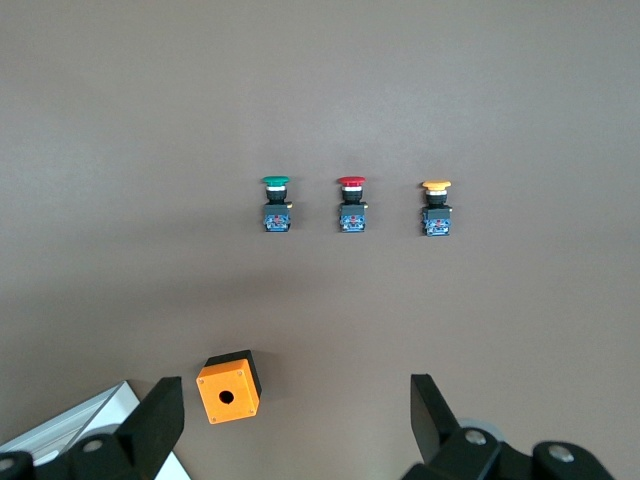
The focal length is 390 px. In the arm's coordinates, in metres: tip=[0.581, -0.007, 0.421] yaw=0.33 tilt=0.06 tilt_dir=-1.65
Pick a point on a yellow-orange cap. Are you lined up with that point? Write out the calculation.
Yellow-orange cap: at (436, 185)
Spot straight below the gripper: (319, 232)
Gap right in the image ≈ 0.165 m
Gap up in the image ≈ 0.069 m
Image right, in the arm's axes = (cos(yaw), sin(yaw)) = (cos(0.33), sin(0.33)) = (0.946, 0.324)
Image up, in the arm's axes = (-sin(yaw), cos(yaw)) = (-0.324, 0.946)
Move = gap right × image right + gap up × image up = 0.165 × (0.946, 0.324) + 0.069 × (-0.324, 0.946) = (0.134, 0.119) m
New position = tip + move = (0.581, -0.007) + (0.134, 0.119) = (0.715, 0.112) m
Distance to move = √(0.134² + 0.119²) = 0.179 m
Lined up (within 0.02 m)? 0.179 ≥ 0.02, so no
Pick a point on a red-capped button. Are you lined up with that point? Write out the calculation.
Red-capped button: at (347, 180)
Spot straight below the gripper: (319, 232)
Gap right in the image ≈ 0.040 m
Gap up in the image ≈ 0.077 m
Image right, in the arm's axes = (cos(yaw), sin(yaw)) = (cos(0.33), sin(0.33)) = (0.946, 0.324)
Image up, in the arm's axes = (-sin(yaw), cos(yaw)) = (-0.324, 0.946)
Move = gap right × image right + gap up × image up = 0.040 × (0.946, 0.324) + 0.077 × (-0.324, 0.946) = (0.013, 0.086) m
New position = tip + move = (0.581, -0.007) + (0.013, 0.086) = (0.594, 0.079) m
Distance to move = √(0.013² + 0.086²) = 0.087 m
Lined up (within 0.02 m)? 0.087 ≥ 0.02, so no
